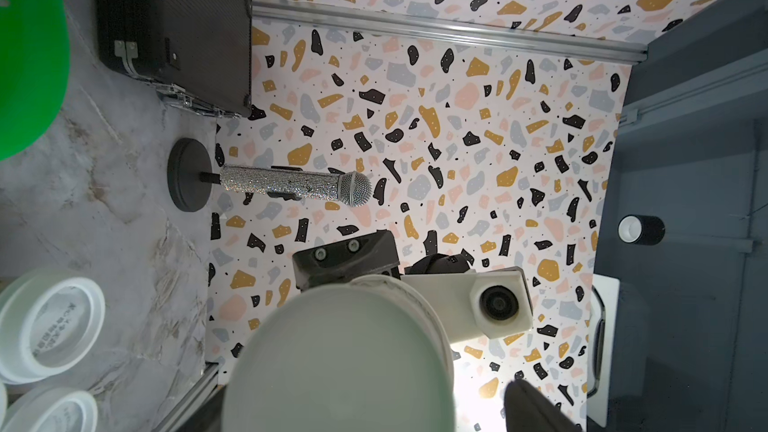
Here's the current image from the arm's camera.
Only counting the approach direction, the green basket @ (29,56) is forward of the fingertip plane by 124 millimetres.
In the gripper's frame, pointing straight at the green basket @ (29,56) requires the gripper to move up.
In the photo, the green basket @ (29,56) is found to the left of the gripper.
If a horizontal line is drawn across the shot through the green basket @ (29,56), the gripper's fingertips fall below it.
